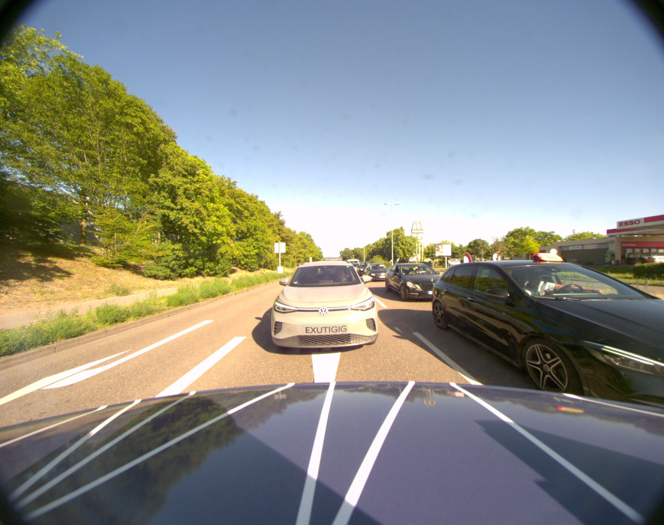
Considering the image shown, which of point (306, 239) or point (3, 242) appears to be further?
point (306, 239)

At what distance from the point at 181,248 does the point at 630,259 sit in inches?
2260

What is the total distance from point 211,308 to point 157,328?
2.91 meters

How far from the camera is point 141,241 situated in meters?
16.4

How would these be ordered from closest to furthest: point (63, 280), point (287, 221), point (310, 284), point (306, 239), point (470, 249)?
point (310, 284) < point (63, 280) < point (287, 221) < point (470, 249) < point (306, 239)

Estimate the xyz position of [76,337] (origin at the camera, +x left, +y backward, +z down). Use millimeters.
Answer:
(5450, -4958, 1531)

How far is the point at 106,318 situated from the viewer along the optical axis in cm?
577

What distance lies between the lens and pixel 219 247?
20.4 metres

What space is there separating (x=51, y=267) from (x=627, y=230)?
5903 cm

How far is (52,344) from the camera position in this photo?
4.65 m

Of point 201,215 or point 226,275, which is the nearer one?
point 201,215

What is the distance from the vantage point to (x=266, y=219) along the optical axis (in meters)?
32.5

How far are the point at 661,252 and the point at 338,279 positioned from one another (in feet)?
190

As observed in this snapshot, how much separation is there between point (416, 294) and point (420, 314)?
126cm

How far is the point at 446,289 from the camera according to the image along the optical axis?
5027 mm

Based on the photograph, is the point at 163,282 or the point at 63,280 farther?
the point at 163,282

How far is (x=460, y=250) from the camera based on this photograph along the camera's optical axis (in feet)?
208

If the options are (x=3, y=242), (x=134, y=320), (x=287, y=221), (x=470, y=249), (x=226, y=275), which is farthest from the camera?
(x=470, y=249)

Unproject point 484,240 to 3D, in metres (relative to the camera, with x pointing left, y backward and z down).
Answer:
(-40.56, -62.76, -6.53)

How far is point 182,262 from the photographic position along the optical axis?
15.4m

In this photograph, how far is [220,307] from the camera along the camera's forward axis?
32.4 feet

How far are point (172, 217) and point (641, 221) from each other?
45977mm

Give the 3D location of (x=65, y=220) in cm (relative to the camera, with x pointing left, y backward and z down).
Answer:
(1231, -1074, -203)
